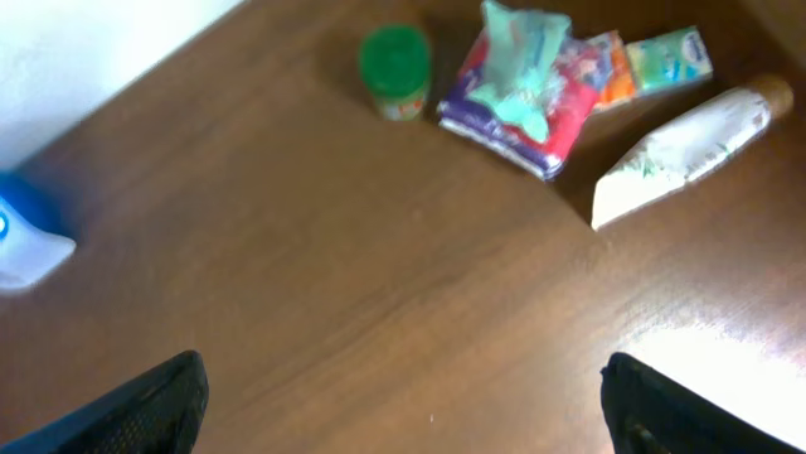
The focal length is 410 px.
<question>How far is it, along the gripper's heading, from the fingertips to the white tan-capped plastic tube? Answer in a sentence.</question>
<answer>The gripper's remaining advance to be level with the white tan-capped plastic tube is 331 mm.</answer>
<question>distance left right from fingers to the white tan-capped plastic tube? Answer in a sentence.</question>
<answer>Seen from the wrist camera, the white tan-capped plastic tube is offset from the fingertips by 283 mm right.</answer>
